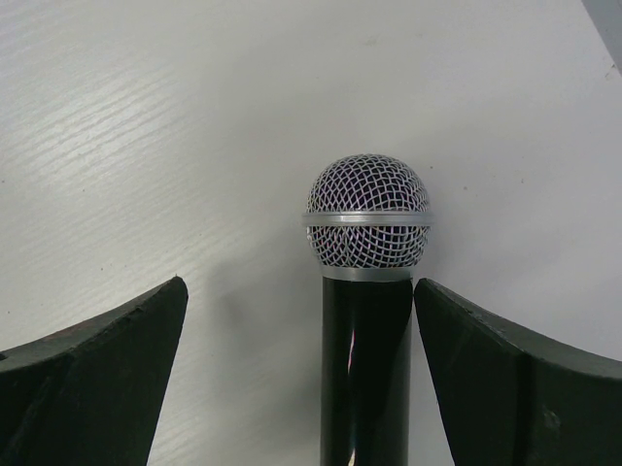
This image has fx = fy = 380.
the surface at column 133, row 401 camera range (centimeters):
10.3
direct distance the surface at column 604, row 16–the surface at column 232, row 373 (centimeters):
24.4
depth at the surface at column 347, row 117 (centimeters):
17.4
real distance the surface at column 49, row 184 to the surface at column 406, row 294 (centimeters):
16.0
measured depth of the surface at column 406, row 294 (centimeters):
13.8
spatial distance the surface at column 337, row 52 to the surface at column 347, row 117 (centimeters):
3.1
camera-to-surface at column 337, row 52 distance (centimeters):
17.4
